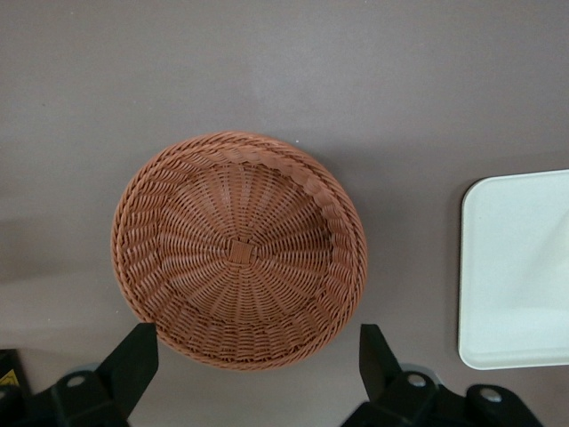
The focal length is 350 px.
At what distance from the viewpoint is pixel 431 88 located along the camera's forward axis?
0.38m

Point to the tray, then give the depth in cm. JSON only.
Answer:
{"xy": [516, 268], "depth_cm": 43.3}

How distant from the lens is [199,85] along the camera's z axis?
392 millimetres

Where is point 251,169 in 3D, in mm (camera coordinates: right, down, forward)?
(-41, -56, 400)

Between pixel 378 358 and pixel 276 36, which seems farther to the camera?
pixel 276 36

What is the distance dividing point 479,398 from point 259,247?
344 mm

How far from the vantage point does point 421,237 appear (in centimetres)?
43.1

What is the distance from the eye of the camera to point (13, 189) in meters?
0.44

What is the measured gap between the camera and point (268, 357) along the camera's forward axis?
43.7cm

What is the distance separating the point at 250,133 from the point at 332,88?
0.11 m

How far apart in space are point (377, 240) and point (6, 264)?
1.654ft

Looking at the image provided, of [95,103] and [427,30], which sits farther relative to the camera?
[95,103]

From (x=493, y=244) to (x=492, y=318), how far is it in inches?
4.18

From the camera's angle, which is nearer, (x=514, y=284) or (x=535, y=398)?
(x=514, y=284)

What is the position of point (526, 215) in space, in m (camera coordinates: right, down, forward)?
(0.289, -0.003, 0.413)

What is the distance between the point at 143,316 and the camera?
42.1 cm

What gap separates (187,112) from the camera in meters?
0.40

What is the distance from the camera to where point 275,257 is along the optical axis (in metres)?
0.43
